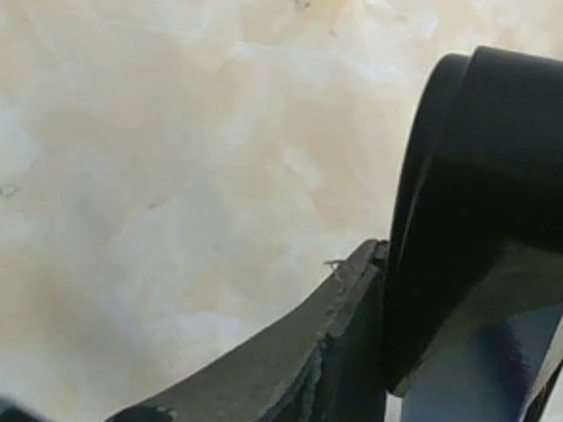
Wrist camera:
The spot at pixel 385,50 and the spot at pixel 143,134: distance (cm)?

8.7

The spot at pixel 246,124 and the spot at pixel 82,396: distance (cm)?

8.1

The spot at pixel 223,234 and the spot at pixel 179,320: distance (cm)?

2.5

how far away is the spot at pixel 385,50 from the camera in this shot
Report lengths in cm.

26.6

